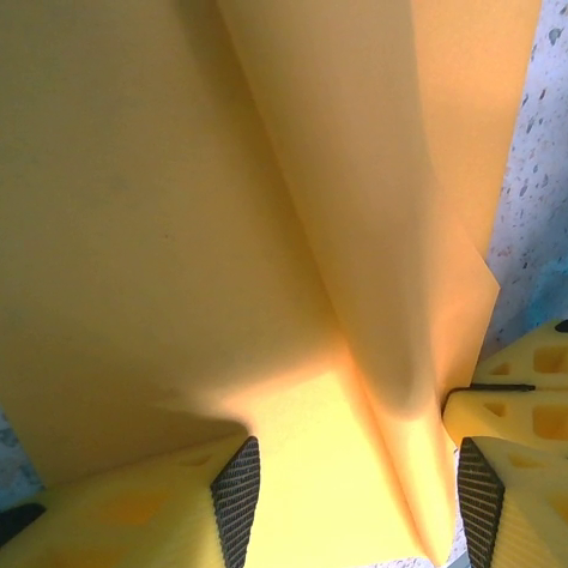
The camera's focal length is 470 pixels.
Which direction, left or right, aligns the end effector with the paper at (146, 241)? left
